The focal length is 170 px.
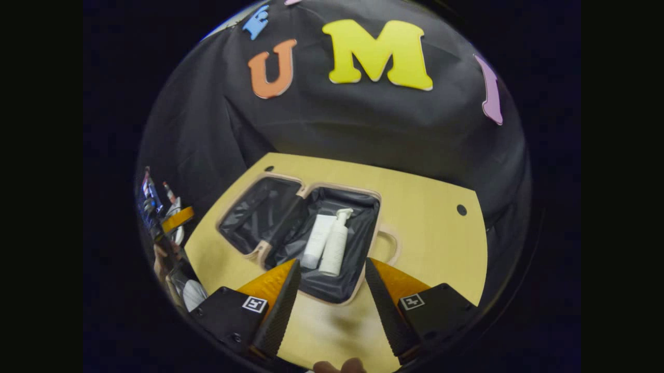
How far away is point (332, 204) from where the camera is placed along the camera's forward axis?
0.460m

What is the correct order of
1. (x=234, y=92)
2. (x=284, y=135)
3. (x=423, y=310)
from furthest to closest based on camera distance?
(x=284, y=135) > (x=234, y=92) > (x=423, y=310)

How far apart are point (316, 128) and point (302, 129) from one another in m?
0.057

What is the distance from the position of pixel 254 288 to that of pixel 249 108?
67.9cm

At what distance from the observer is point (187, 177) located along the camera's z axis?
2.231ft

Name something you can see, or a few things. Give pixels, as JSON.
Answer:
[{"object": "white pump bottle", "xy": [334, 248]}]

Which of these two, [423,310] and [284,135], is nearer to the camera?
[423,310]

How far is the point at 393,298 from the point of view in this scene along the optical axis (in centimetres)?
8.2

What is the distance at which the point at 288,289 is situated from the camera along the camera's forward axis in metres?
0.100

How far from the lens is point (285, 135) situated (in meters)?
0.643

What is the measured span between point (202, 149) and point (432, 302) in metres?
0.937

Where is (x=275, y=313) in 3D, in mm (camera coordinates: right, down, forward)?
(-30, 70, 70)

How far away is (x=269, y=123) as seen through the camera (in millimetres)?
581

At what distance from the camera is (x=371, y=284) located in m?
0.118

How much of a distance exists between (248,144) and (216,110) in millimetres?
247

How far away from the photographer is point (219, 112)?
1.608ft

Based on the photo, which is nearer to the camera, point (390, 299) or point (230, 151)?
point (390, 299)

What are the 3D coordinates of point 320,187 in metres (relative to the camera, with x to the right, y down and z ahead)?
(-0.021, -0.042, 0.441)
